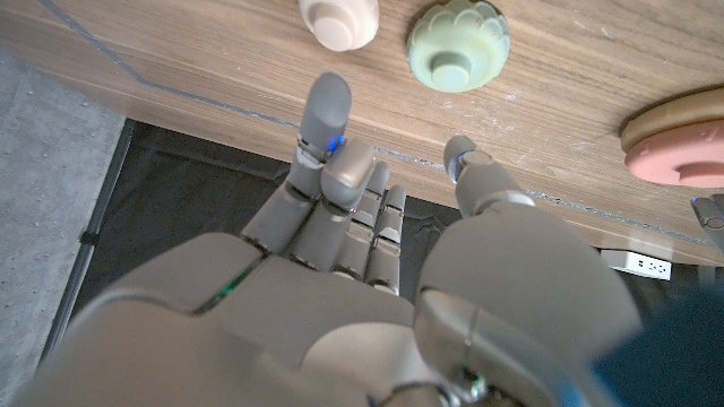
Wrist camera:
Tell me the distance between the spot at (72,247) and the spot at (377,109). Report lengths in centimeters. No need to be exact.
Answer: Around 73 centimeters, point to point.
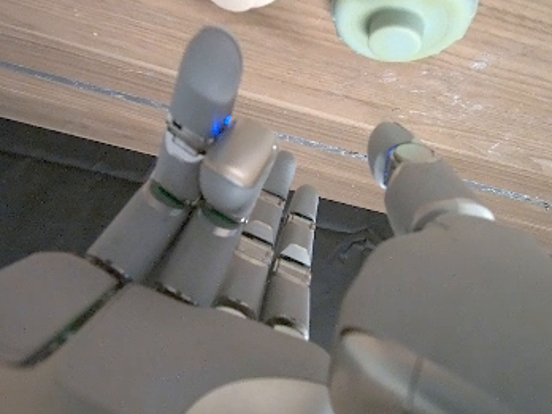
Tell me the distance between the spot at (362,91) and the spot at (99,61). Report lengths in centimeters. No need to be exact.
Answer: Around 23 centimeters, point to point.
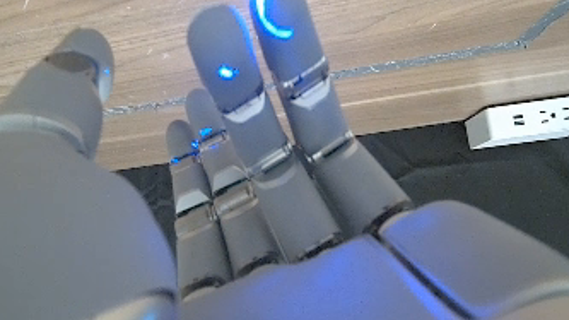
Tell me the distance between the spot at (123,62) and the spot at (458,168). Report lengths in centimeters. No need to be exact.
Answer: Around 53 centimeters, point to point.
